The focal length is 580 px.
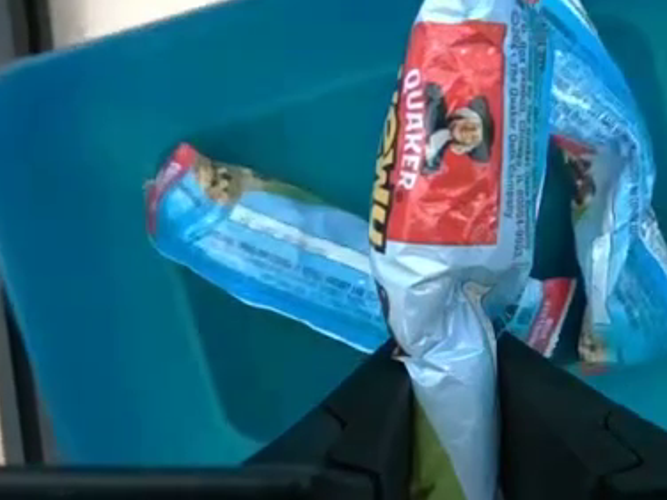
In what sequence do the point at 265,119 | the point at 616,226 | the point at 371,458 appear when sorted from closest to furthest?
the point at 371,458
the point at 616,226
the point at 265,119

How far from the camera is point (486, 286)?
0.082 metres

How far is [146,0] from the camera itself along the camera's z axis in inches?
7.58

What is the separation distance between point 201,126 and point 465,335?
5.28 inches

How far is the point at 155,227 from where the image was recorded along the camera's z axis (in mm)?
181

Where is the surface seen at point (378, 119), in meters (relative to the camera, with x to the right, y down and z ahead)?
(0.015, -0.042, 0.185)

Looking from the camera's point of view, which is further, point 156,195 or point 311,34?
point 156,195

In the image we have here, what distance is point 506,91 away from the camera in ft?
0.260

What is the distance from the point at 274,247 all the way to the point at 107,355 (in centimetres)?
5.4

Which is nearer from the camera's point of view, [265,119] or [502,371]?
[502,371]

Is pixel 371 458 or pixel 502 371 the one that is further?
pixel 502 371

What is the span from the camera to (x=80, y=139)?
15.6 centimetres

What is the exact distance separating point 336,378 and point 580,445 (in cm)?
13.7

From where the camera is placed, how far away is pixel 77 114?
0.490ft

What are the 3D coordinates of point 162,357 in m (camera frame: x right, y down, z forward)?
(-0.055, 0.035, 0.193)

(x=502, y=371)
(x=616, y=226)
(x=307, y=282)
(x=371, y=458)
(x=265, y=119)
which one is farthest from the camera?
(x=265, y=119)

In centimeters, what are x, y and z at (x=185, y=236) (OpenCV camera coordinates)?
(-4.3, -0.4, 17.7)

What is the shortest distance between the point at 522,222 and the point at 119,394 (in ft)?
0.432

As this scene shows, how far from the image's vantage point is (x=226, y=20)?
13.3cm

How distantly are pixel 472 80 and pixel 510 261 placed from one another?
0.086 feet

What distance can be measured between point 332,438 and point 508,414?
0.103 ft

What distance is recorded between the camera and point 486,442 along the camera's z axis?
80 mm

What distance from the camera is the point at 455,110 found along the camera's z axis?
79mm
